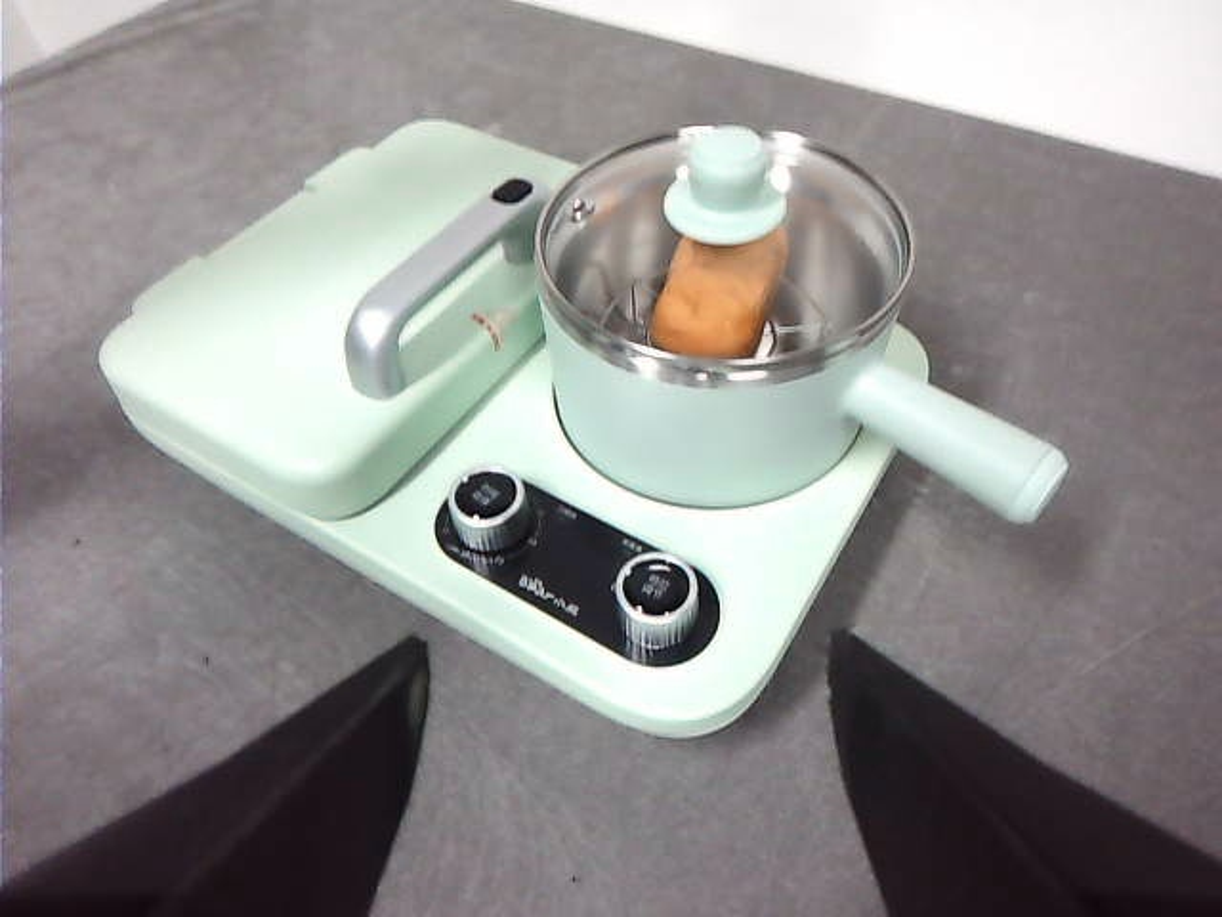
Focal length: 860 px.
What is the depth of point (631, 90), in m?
0.723
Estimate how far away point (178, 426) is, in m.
0.393
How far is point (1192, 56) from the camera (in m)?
0.585
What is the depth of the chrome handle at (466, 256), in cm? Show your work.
Physical span ≈ 13.1 cm
Edge pixels: (350, 377), (537, 184)
Span in the image = sqrt((537 - 350)^2 + (377 - 184)^2) = 269 px
Distance = focal length * physical span / span in the image = 860 * 13.1 / 269 = 41.9 cm
